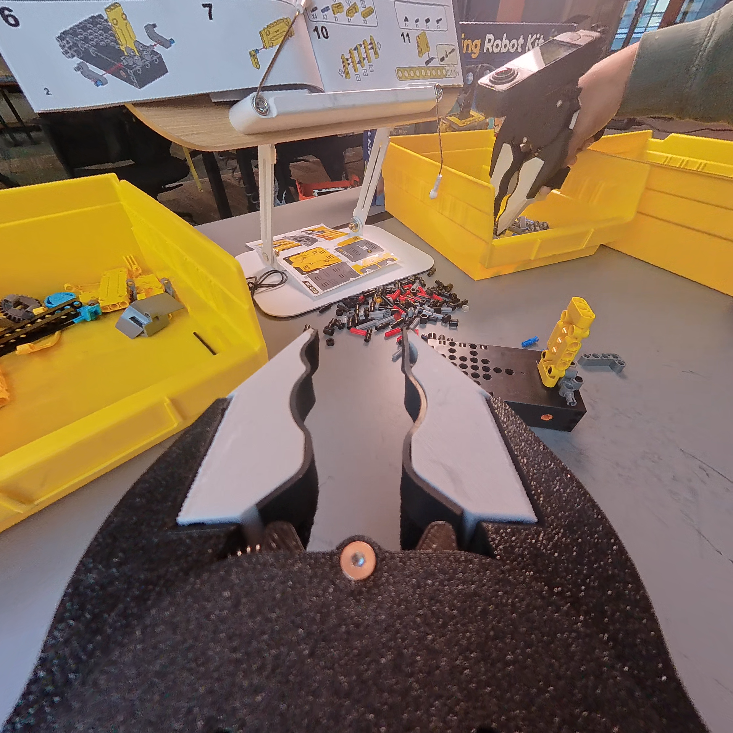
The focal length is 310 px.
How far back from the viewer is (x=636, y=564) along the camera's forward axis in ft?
0.518

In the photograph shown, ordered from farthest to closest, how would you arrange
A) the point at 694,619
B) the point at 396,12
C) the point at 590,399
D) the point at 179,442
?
the point at 396,12 → the point at 590,399 → the point at 694,619 → the point at 179,442

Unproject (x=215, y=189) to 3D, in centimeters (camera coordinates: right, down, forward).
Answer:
(-85.4, -100.1, 173.5)

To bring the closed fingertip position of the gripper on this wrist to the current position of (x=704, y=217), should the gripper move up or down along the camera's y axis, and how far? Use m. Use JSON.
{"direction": "up", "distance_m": 0.145}

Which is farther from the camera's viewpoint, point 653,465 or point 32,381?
point 32,381

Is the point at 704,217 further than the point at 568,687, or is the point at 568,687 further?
the point at 704,217

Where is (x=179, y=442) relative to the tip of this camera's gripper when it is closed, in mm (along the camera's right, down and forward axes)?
(-48, 34, -74)

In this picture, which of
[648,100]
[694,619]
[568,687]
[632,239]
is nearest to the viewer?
[568,687]

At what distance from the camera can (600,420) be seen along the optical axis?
0.222 metres

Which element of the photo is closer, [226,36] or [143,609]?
[143,609]

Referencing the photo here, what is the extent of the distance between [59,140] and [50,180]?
6.719 feet

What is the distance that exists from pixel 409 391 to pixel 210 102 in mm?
239

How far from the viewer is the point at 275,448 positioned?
0.078 meters

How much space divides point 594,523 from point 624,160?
46.9 centimetres

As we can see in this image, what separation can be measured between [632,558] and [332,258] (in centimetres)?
36.7

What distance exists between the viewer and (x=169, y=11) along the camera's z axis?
0.575 ft

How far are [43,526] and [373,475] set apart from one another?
187 mm

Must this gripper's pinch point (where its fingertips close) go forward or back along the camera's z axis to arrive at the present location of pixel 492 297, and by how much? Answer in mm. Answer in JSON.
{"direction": "forward", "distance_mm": 186}

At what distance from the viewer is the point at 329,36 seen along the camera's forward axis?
0.234m

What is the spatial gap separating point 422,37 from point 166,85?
24.4 centimetres

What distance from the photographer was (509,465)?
0.074 meters

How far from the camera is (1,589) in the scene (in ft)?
0.496

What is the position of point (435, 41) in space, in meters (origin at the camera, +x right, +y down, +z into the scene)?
(0.066, -0.313, 0.296)

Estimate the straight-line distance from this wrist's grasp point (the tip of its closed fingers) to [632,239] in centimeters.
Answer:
44.7

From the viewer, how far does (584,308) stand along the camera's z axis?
0.593 feet

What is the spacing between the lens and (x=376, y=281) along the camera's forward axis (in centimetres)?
36.0

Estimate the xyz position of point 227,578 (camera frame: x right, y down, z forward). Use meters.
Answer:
(-0.022, 0.034, 0.050)
